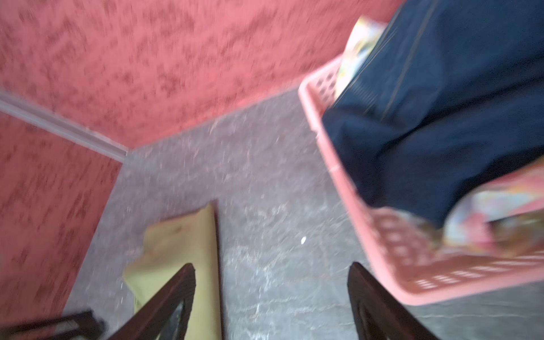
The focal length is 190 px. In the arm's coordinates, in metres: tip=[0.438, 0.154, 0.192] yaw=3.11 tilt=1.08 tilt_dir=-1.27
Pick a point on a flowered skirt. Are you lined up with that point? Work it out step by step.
Flowered skirt: pixel (485, 212)
Spot straight below the gripper: (346, 281)
Offset right in the image: about 0.124 m
Offset up in the image: about 0.043 m
Image right, in the arm's axes = (cos(yaw), sin(yaw)) = (cos(3.11), sin(3.11)) = (-1.000, 0.032)
Image up, in the arm's axes = (-sin(yaw), cos(yaw)) = (-0.032, -1.000)
Move = offset right * image right + offset up * image up = 0.124 * (-1.000, 0.032) + 0.043 * (-0.032, -1.000) = (-0.125, -0.039) m
Goal = tip + move = (0.438, 0.154) + (-0.125, -0.039) = (0.313, 0.115) m
Distance to move = sqrt((-0.125)^2 + (-0.039)^2) = 0.131 m
Lined up (within 0.02 m)? 0.131 >= 0.02, so no
